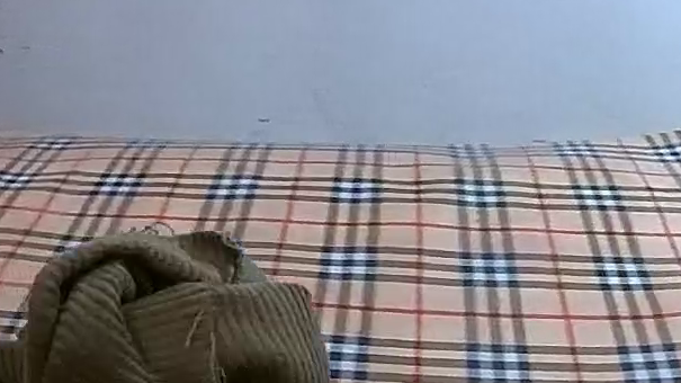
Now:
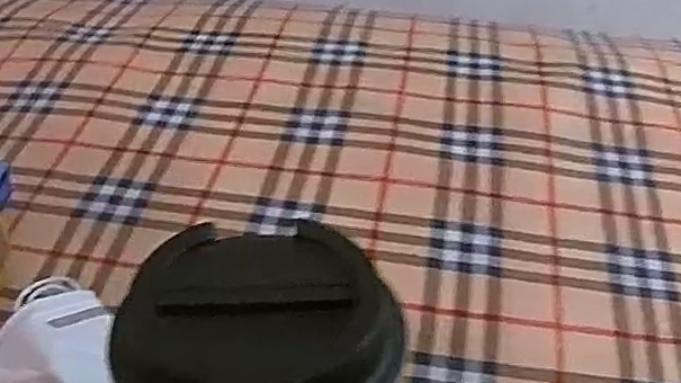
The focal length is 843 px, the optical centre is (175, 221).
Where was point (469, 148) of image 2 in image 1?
[346, 266]
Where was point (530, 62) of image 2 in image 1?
[409, 182]
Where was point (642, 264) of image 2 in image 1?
[499, 357]
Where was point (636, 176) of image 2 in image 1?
[501, 278]
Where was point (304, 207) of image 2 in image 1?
hidden
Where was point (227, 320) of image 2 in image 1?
moved
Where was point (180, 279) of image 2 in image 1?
moved
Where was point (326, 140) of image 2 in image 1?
hidden
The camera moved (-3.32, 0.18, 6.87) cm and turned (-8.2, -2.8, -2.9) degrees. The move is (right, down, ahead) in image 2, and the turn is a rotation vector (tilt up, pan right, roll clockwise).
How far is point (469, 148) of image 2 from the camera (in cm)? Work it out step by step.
Match in image 1: (346, 266)
Lens distortion: too large to triangulate
Estimated depth ≈ 47.4 cm
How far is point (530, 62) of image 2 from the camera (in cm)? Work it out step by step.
Match in image 1: (409, 182)
Lens distortion: too large to triangulate
Estimated depth ≈ 54.3 cm
